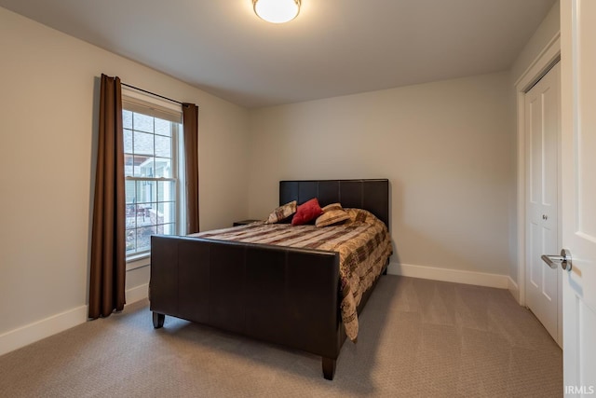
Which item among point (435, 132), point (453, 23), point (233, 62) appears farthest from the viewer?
point (435, 132)

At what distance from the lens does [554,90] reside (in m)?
2.04

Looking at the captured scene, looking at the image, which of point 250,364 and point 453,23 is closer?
point 250,364

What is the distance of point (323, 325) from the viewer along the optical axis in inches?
63.9

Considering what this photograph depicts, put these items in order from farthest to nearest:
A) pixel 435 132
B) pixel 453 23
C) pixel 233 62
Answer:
1. pixel 435 132
2. pixel 233 62
3. pixel 453 23

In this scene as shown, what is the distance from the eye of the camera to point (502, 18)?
2.09 m

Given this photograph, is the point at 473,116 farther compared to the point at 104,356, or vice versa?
the point at 473,116

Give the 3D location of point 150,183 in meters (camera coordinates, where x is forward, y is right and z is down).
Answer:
(3.06, -1.66, -0.18)

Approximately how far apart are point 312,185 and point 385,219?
1.12m

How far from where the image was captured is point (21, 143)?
2.04m

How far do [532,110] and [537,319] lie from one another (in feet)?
6.05

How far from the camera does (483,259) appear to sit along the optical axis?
3195mm

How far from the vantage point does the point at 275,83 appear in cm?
337

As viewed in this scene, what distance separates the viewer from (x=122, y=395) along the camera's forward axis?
1516 millimetres

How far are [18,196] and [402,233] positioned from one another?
3826mm

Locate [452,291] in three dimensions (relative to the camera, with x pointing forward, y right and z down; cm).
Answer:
(302, 171, 103)

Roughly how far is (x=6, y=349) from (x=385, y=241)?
11.1 feet

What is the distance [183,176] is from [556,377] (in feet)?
12.0

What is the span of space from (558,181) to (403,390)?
185 centimetres

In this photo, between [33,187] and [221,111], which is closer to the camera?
[33,187]

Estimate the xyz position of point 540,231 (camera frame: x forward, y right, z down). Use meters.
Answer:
(2.29, 2.05, 0.28)

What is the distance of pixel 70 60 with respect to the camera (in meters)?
2.30

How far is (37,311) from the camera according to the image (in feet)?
6.98
